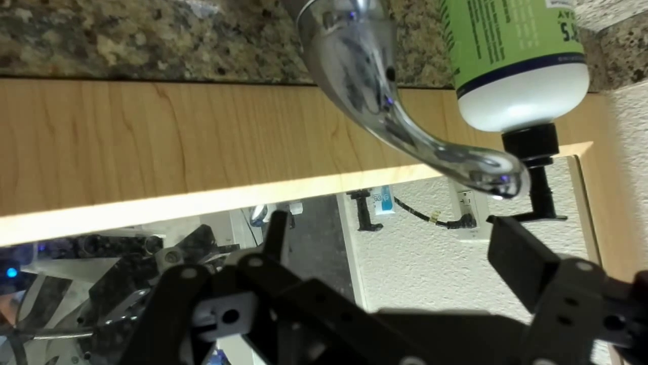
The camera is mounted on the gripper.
Q1. Which lies at a shorter distance from the camera: the soap pump @ column 540, row 195 or the handle @ column 448, row 157?
A1. The handle

Q2. Not the pixel distance, the real one: how far is the soap pump @ column 540, row 195 from the handle @ column 448, row 157?
A2. About 4.0 inches

Q3. What's the straight distance from pixel column 596, row 118 over to pixel column 105, row 128?
A3. About 19.6 inches

Q4. Find the distance between pixel column 431, row 298 and the camera.
A4. About 30.2 inches

Q5. At what distance from the camera does pixel column 169, row 109 appear?
A5. About 7.1 inches

Q6. what depth is pixel column 105, row 128 at
A6. About 6.5 inches

Q7. depth of pixel column 596, row 118
A7. About 17.1 inches

